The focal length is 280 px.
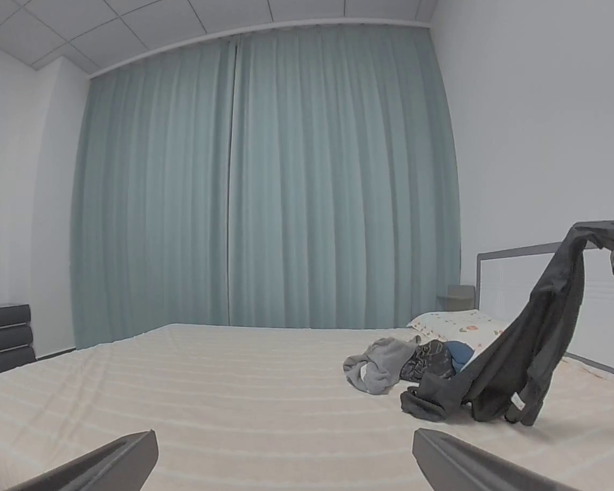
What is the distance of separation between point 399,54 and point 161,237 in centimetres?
245.4

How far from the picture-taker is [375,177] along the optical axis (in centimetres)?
200.1

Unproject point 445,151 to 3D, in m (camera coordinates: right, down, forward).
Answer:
(1.043, -0.737, 2.014)

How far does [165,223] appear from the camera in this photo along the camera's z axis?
6.731 ft

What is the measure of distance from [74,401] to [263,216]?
1.66 m

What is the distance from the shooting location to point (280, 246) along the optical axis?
1.97 m

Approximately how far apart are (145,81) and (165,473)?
3057 millimetres

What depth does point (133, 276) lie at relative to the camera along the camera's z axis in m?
2.03

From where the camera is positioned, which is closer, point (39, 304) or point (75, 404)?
point (75, 404)

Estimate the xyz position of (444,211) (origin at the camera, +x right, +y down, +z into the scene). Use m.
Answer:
(1.011, -0.278, 1.990)

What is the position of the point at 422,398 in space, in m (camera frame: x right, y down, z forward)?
(0.265, 0.327, 0.538)

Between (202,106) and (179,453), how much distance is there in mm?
2448

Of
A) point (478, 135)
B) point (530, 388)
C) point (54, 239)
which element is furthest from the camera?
point (54, 239)

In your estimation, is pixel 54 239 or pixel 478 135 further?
pixel 54 239

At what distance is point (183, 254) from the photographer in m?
2.01

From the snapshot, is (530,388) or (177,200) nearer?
(530,388)

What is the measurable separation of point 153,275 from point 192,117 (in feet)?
4.40

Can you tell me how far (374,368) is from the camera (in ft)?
2.25

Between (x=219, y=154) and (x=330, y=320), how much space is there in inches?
58.73

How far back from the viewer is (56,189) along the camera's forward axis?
2.01 metres

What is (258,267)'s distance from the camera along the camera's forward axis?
1958mm

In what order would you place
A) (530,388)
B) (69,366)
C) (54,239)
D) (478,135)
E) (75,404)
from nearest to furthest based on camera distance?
(530,388)
(75,404)
(69,366)
(478,135)
(54,239)

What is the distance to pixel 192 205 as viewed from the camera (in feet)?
6.73
